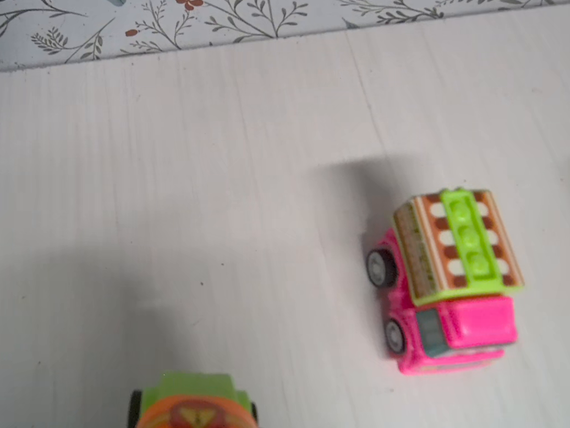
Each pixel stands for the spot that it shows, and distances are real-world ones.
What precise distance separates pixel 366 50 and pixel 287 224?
90 millimetres

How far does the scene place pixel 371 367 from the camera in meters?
0.135

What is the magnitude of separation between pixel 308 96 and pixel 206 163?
0.054 m

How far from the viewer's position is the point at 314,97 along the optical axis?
6.80 inches

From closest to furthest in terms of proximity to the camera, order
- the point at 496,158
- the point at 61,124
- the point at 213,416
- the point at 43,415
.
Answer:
1. the point at 213,416
2. the point at 43,415
3. the point at 61,124
4. the point at 496,158

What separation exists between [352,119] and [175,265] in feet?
0.313

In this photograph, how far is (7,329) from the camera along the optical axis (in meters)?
0.109

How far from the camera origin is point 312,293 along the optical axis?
140 mm

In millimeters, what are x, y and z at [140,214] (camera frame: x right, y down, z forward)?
(-55, 0, 135)

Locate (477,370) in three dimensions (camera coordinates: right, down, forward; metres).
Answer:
(0.063, 0.051, 0.144)

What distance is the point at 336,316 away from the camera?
0.139m

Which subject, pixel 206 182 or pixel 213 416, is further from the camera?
pixel 206 182

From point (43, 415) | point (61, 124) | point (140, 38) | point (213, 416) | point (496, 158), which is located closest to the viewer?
point (213, 416)

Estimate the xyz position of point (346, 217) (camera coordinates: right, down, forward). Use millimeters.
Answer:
(22, 2, 155)

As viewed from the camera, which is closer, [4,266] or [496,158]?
[4,266]

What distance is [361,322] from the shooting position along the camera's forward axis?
0.461ft

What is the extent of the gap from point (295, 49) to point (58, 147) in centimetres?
11.3

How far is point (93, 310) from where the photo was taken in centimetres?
11.8

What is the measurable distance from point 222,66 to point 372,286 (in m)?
0.108

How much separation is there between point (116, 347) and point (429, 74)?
17.1cm

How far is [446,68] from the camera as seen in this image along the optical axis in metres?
0.193

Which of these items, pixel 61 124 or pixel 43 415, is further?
pixel 61 124

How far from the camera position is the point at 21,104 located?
14.1 cm
